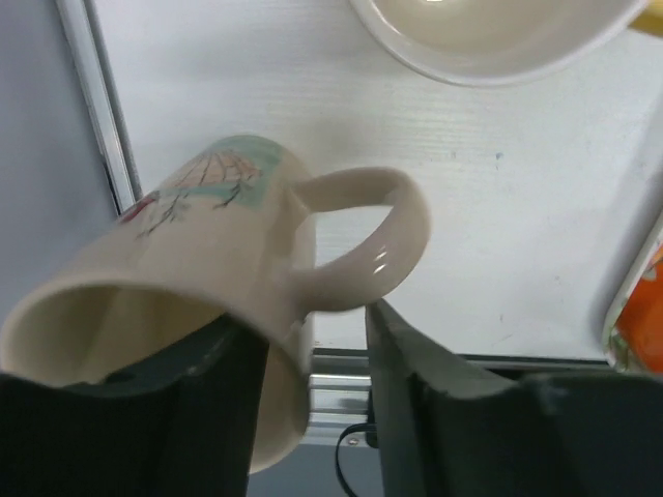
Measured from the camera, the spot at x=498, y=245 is 24.1 cm away.
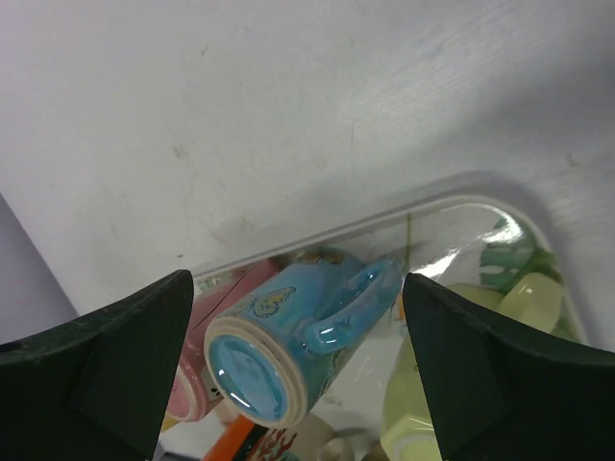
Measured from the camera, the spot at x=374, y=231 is 28.2 cm away.
